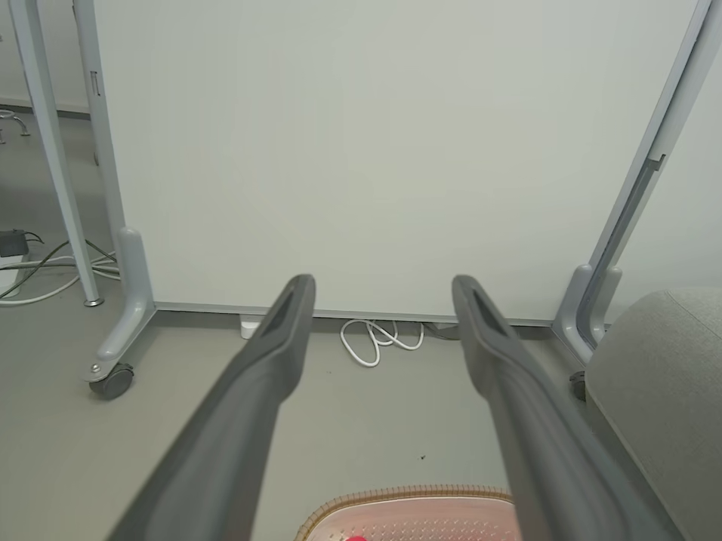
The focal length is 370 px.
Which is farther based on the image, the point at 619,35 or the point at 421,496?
the point at 619,35

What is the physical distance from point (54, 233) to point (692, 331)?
5.156 feet

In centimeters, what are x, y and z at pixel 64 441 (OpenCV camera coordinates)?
(-46.1, 26.7, 60.4)

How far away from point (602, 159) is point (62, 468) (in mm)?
1048

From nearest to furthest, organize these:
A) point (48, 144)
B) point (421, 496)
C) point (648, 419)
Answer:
point (421, 496), point (648, 419), point (48, 144)

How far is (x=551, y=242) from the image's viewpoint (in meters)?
0.76

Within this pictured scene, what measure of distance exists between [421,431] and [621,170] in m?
0.64

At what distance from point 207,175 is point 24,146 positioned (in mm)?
1915

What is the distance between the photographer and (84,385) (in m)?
0.70

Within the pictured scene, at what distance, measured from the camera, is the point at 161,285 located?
78.3cm

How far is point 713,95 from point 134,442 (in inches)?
46.55

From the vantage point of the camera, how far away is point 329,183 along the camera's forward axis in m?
0.68

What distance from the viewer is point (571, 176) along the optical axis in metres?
0.69

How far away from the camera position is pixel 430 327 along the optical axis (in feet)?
3.02

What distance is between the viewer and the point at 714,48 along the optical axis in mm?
564

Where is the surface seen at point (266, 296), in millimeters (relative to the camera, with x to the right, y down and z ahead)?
(-198, 55, 801)

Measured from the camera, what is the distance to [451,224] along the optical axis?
731 mm

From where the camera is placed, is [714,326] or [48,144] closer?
[714,326]

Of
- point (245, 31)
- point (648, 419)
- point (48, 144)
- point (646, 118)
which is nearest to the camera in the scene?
point (648, 419)

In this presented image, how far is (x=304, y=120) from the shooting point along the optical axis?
62.7cm

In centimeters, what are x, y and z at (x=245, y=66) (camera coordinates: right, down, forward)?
(-18.1, -32.2, 58.5)

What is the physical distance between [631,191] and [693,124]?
162mm
